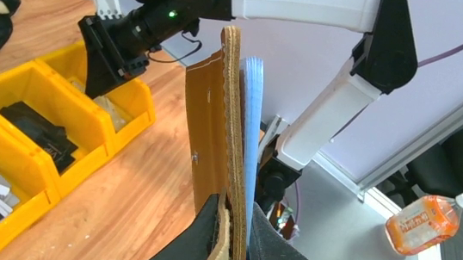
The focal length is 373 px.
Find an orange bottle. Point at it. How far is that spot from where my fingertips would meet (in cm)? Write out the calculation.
Where the fingertips would meet: pixel (237, 204), depth ≈ 14.9 cm
Orange bottle: pixel (422, 223), depth ≈ 83.9 cm
Ahead = object depth − fingertip depth = 83.9 − 14.9 = 69.0 cm
Right of the fingertips ≈ 41.6 cm
Down from the fingertips ≈ 13.0 cm
Straight-line distance = √(ahead² + right² + down²) = √(69.0² + 41.6² + 13.0²) = 81.6 cm
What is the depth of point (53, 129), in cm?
57.7
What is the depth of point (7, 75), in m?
0.519
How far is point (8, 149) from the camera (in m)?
0.467
